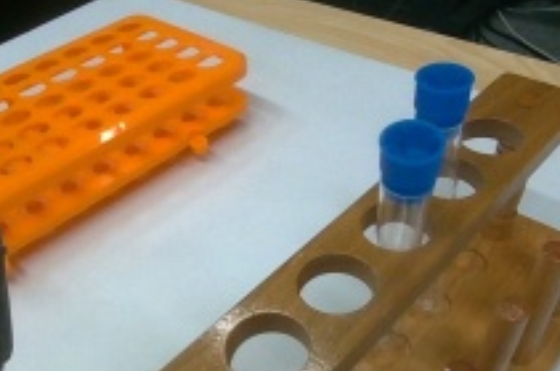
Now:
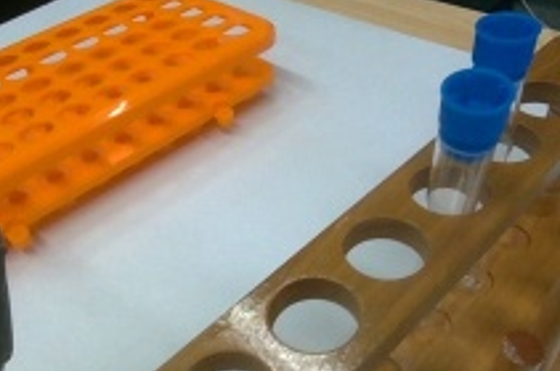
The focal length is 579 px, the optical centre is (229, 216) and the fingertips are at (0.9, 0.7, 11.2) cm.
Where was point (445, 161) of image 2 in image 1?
[389, 202]
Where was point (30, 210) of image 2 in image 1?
[11, 241]
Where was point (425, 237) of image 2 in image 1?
[374, 272]
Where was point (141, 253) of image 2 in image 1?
[119, 280]
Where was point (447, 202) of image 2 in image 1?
[394, 237]
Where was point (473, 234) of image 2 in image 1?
[417, 269]
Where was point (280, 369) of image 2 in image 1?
out of view
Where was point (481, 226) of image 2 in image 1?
[425, 261]
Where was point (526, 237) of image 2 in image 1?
[483, 260]
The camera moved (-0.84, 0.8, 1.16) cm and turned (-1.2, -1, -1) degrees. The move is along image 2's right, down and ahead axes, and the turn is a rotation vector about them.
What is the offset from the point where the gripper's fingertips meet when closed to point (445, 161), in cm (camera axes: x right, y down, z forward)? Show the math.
Same point in image 1: (389, 202)
Lens distortion: small
Without the rotation = (389, 202) rotated by (1.2, 1, 1) degrees = (400, 193)
Parallax in x = 400 − 445 = -45 px
Pixels from centre = 400 − 229 = 171 px
Depth = (focal length × move right − pixels from centre × move ahead) ÷ parallax = (579 × (-0.84) − 171 × 1.16) ÷ (-45) = (-486.36 − 198.36) ÷ (-45) = -684.72 ÷ (-45) = 15.2 cm
Right of the camera = (x − centre x) × depth ÷ focal length = (445 − 229) × 15.2 ÷ 579 = 5.7 cm
Down from the camera = (y − centre y) × depth ÷ focal length = (161 − 216) × 15.2 ÷ 579 = -1.4 cm
Offset = (right, down, depth) − fingertips = (5.7, -1.4, 15.2) − (0.9, 0.7, 11.2) = (4.8, -2.1, 4.0) cm
Would closing now pinch that exact spot? no
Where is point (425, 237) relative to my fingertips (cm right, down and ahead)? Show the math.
Same point in image 1: (374, 272)
Lens distortion: small
Without the rotation = (374, 272) rotated by (1.2, 1, 1) degrees = (384, 263)
Parallax in x = 384 − 425 = -41 px
Pixels from centre = 384 − 229 = 155 px
Depth = (focal length × move right − pixels from centre × move ahead) ÷ parallax = (579 × (-0.84) − 155 × 1.16) ÷ (-41) = (-486.36 − 179.8) ÷ (-41) = -666.16 ÷ (-41) = 16.2 cm
Right of the camera = (x − centre x) × depth ÷ focal length = (425 − 229) × 16.2 ÷ 579 = 5.5 cm
Down from the camera = (y − centre y) × depth ÷ focal length = (237 − 216) × 16.2 ÷ 579 = 0.6 cm
Offset = (right, down, depth) − fingertips = (5.5, 0.6, 16.2) − (0.9, 0.7, 11.2) = (4.6, -0.1, 5.0) cm
Would closing now pinch that exact spot? no
